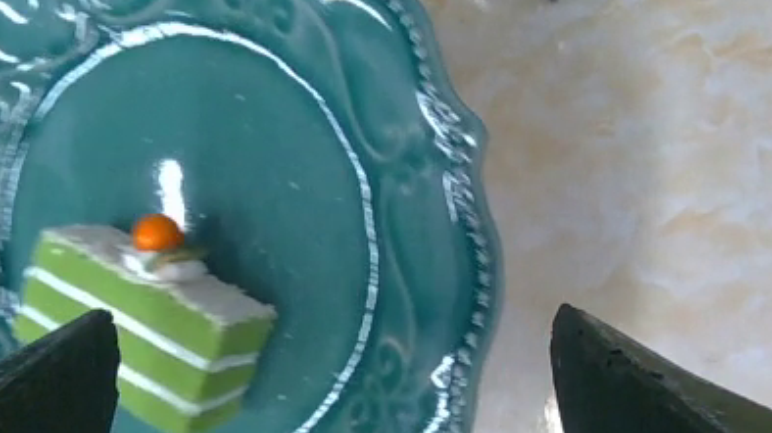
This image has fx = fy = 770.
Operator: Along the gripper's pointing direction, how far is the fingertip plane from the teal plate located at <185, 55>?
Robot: Roughly 0.104 m.
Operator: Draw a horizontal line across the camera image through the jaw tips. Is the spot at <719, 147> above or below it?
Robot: Above.
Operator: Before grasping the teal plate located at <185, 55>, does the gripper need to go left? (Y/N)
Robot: Y
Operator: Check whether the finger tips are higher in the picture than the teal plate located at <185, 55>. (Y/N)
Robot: N.
